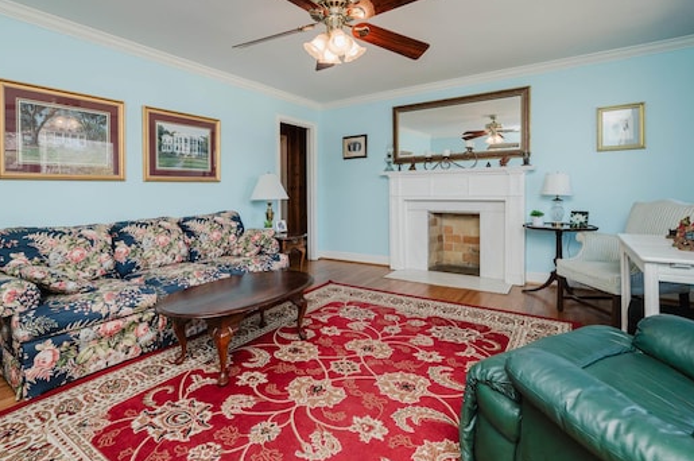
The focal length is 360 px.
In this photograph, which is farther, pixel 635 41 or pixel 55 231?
pixel 635 41

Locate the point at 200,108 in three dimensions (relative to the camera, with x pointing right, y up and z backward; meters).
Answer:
(-1.67, 1.39, -3.93)

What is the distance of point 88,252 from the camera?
2.67 m

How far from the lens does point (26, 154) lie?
265 cm

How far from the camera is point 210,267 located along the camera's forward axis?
305 centimetres

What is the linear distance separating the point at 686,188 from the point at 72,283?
5.36 meters

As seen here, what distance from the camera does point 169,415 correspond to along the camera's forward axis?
1817 millimetres

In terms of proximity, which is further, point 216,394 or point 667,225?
point 667,225

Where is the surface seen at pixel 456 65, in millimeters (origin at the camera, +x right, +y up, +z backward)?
(1213, 1862, -4019)

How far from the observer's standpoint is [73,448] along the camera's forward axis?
1.58 metres

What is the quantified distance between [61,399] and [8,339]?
20.2 inches

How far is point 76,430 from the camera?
5.54ft

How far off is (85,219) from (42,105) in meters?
0.97

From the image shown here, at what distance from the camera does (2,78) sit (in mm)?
2478

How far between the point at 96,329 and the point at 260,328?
1.14 meters

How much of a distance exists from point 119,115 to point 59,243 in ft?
4.40

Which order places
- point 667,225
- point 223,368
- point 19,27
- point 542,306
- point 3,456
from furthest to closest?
point 542,306, point 667,225, point 19,27, point 223,368, point 3,456

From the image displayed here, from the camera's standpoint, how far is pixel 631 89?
379 centimetres

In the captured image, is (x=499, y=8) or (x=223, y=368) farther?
(x=499, y=8)

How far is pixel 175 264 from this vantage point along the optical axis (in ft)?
10.5

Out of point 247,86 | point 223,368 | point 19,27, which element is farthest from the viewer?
point 247,86

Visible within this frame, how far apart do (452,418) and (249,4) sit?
2984mm

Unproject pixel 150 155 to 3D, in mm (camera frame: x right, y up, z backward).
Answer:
(-1991, 759, -3488)
